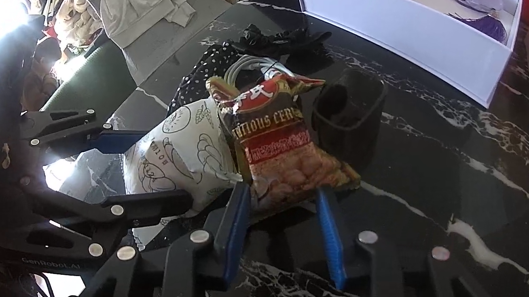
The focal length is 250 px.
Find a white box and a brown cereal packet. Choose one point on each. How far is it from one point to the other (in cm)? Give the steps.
White box: at (450, 49), depth ≈ 15.5 cm
Brown cereal packet: at (286, 166), depth ≈ 11.8 cm
Difference across the image ≈ 15.1 cm
Depth difference = 15.5 − 11.8 = 3.7 cm
Total distance = √(difference across the image² + depth difference²) = √(15.1² + 3.7²) = 15.5 cm
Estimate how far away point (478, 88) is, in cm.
15.2
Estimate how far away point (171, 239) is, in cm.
14.9
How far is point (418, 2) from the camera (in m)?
0.249
